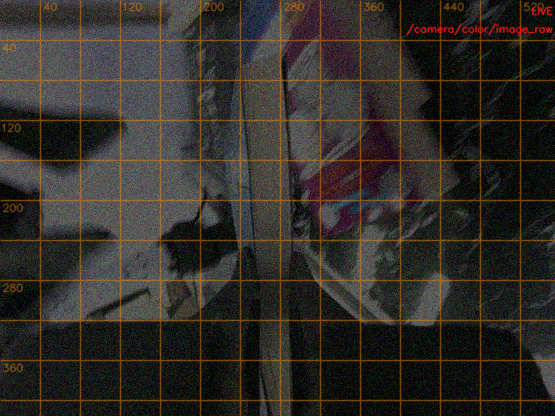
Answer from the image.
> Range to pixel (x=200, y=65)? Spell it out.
Fifty-nine centimetres.
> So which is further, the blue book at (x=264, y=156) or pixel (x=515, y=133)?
Pixel (x=515, y=133).
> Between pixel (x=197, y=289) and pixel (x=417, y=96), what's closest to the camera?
Pixel (x=417, y=96).
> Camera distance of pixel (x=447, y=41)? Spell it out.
Twenty-four centimetres.
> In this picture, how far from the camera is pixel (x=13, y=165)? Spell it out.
Sixty-three centimetres.
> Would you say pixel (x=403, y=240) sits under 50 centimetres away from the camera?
Yes.
